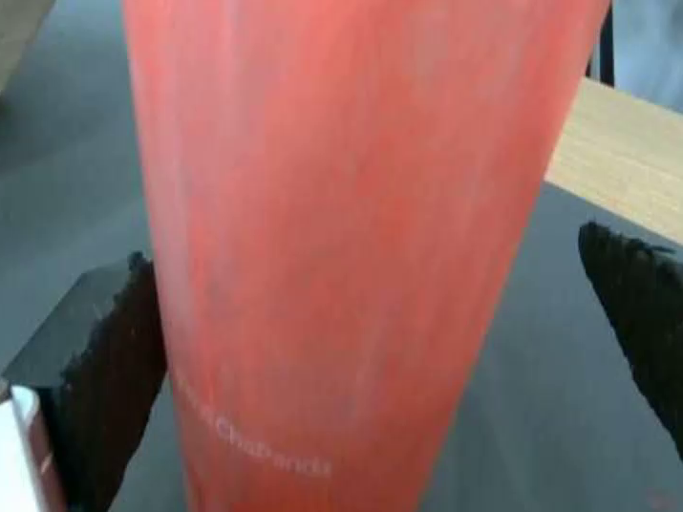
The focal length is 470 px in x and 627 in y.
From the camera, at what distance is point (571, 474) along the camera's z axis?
0.124 meters

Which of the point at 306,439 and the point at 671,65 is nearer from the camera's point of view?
the point at 306,439

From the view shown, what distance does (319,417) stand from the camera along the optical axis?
0.072 metres

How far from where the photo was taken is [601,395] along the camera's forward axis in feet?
0.470

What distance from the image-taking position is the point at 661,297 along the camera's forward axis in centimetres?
9.3

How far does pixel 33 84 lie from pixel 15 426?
190 mm

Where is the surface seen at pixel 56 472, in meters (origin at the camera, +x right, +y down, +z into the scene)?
(-0.045, 0.026, 0.076)

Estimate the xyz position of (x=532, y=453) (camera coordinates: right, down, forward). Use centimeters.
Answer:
(5.2, 4.0, 12.7)

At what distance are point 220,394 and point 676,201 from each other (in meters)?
0.262

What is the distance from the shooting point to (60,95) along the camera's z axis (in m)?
0.211

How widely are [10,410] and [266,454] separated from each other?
3.7 centimetres

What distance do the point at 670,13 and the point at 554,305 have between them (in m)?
2.200

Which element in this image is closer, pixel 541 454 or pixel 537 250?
pixel 541 454

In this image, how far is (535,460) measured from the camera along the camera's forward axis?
0.125 meters

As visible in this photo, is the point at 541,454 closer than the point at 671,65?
Yes

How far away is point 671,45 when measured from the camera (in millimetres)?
1834

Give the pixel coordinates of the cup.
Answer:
[356,179]

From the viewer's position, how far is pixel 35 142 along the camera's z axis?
0.602ft
